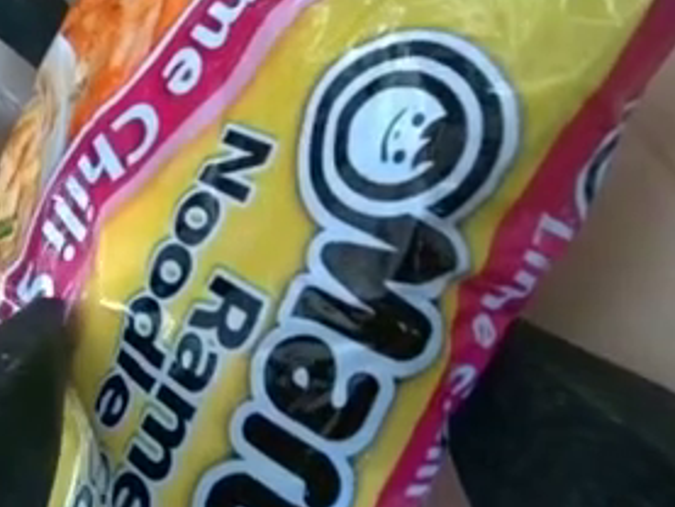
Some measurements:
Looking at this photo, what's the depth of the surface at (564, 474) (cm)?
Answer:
Depth: 8.0 centimeters.
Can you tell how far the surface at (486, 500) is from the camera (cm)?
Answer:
Roughly 9.6 centimeters.
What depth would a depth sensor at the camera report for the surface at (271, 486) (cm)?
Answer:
About 8.5 centimeters.
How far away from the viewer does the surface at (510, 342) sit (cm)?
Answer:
The camera is 9.1 centimeters from the surface at (510, 342).
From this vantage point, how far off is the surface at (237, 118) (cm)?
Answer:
It's about 8.7 centimeters away.
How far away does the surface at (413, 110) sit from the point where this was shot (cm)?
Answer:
7.9 centimeters, roughly.
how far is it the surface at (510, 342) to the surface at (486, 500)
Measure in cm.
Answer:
Around 1.9 centimeters.
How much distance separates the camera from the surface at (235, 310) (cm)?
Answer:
Roughly 8.4 centimeters from the viewpoint.
